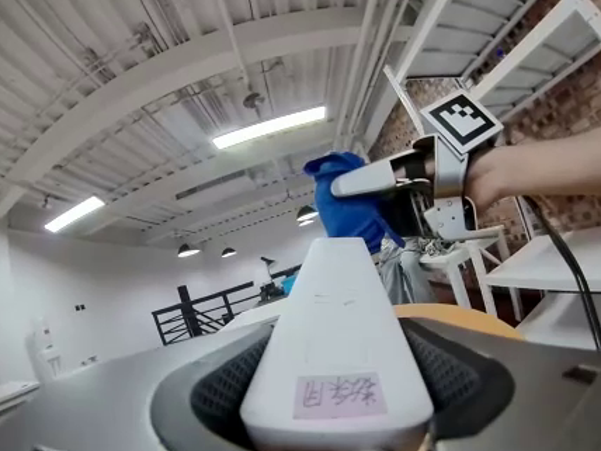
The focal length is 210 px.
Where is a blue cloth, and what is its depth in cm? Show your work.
Pixel: (344, 215)
Edges: (321, 222), (374, 195)
Size in the image = sqrt((374 - 321)^2 + (222 - 195)^2) = 59 px
Physical size ≈ 6.3 cm
Distance = focal length * physical size / size in the image = 210 * 6.3 / 59 = 22.4 cm
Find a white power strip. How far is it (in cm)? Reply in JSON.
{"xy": [337, 388], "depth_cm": 6.0}
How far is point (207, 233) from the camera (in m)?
4.41
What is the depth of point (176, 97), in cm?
165.7
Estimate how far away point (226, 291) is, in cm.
267.1
